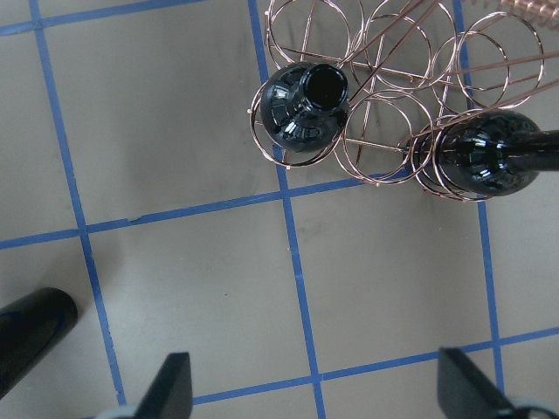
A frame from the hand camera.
Please report the distance between the lens and the spot at 16,333. (Unit: centimeters)

37.9

Tell me the distance from the camera to the spot at 325,29. (Unit: centimeters)

46.7

What's the straight distance from the spot at 12,84 over to the spot at 220,120? (Unit: centimeters)

23.7

How far off is the spot at 255,274 from whoever took this picture? (Unit: centimeters)

49.7

